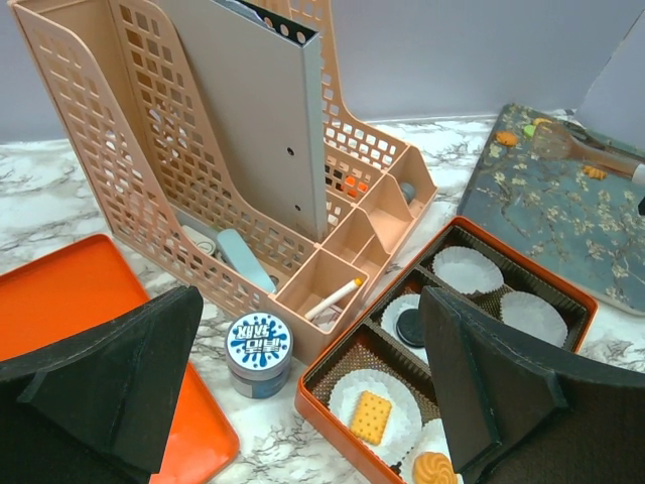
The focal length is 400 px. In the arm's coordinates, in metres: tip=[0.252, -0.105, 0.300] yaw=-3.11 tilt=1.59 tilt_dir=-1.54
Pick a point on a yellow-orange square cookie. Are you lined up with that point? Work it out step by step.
Yellow-orange square cookie: at (370, 415)
Spot straight below the gripper: (277, 470)
Error right in the picture: about 0.088 m
Error up in the picture: about 0.048 m
Picture right, in the arm's axes = (cos(yaw), sin(yaw)) = (cos(-3.11), sin(-3.11)) = (-1.000, -0.032)
Picture up, in the arm's axes = (-sin(yaw), cos(yaw)) = (0.032, -1.000)
Move = error right * picture right + error up * picture up = 0.088 * (-1.000, -0.032) + 0.048 * (0.032, -1.000) = (-0.086, -0.051) m
Goal = tip + move = (0.252, -0.105) + (-0.086, -0.051) = (0.166, -0.156) m
Distance to move = sqrt((-0.086)^2 + (-0.051)^2) = 0.100 m
Lined up (within 0.02 m)? 0.100 >= 0.02, so no
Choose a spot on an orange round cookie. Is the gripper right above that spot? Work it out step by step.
Orange round cookie: at (433, 468)
Spot straight below the gripper: (277, 470)
Error right in the picture: about 0.145 m
Error up in the picture: about 0.001 m
Picture right, in the arm's axes = (cos(yaw), sin(yaw)) = (cos(-3.11), sin(-3.11)) = (-1.000, -0.032)
Picture up, in the arm's axes = (-sin(yaw), cos(yaw)) = (0.032, -1.000)
Move = error right * picture right + error up * picture up = 0.145 * (-1.000, -0.032) + 0.001 * (0.032, -1.000) = (-0.145, -0.006) m
Goal = tip + move = (0.252, -0.105) + (-0.145, -0.006) = (0.107, -0.111) m
Distance to move = sqrt((-0.145)^2 + (-0.006)^2) = 0.145 m
Lined up (within 0.02 m)? 0.145 >= 0.02, so no
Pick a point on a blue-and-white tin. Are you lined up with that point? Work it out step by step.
Blue-and-white tin: at (258, 342)
Spot straight below the gripper: (277, 470)
Error right in the picture: about -0.028 m
Error up in the picture: about 0.093 m
Picture right, in the arm's axes = (cos(yaw), sin(yaw)) = (cos(-3.11), sin(-3.11)) = (-1.000, -0.032)
Picture up, in the arm's axes = (-sin(yaw), cos(yaw)) = (0.032, -1.000)
Move = error right * picture right + error up * picture up = -0.028 * (-1.000, -0.032) + 0.093 * (0.032, -1.000) = (0.031, -0.092) m
Goal = tip + move = (0.252, -0.105) + (0.031, -0.092) = (0.283, -0.197) m
Distance to move = sqrt(0.031^2 + (-0.092)^2) = 0.097 m
Lined up (within 0.02 m)? 0.097 >= 0.02, so no
